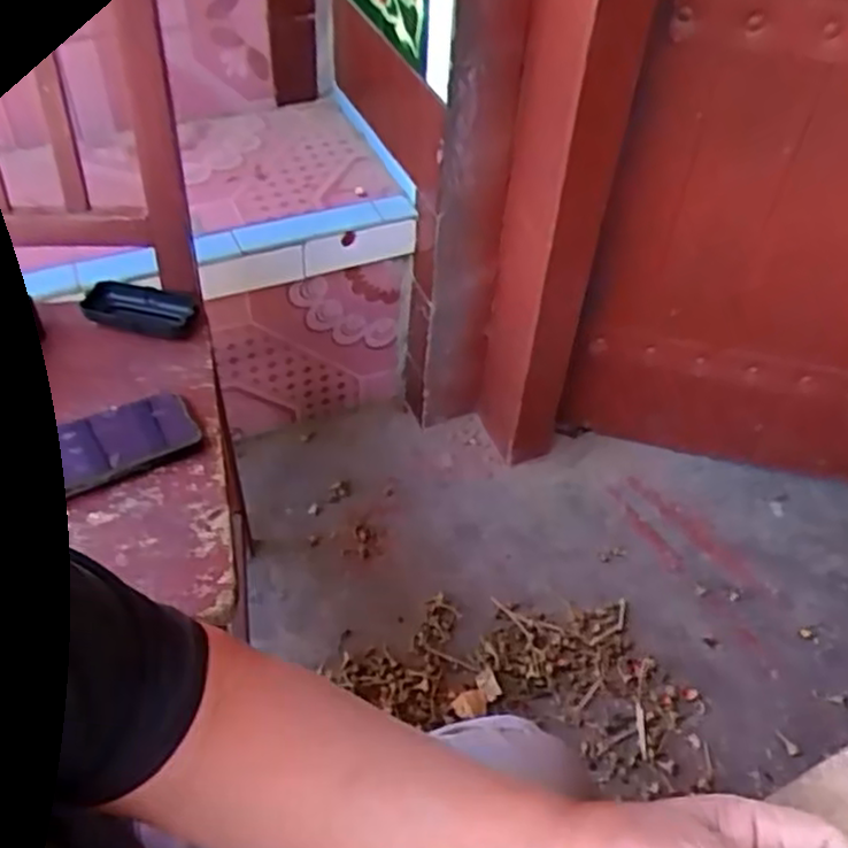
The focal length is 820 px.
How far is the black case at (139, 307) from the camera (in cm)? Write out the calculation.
Edge pixels: (82, 299), (196, 320)
Real span ≈ 11.4 cm
Span in the image = sqrt((196 - 82)^2 + (320 - 299)^2) = 116 px
Depth = focal length * real span / span in the image = 820 * 11.4 / 116 = 80.6 cm
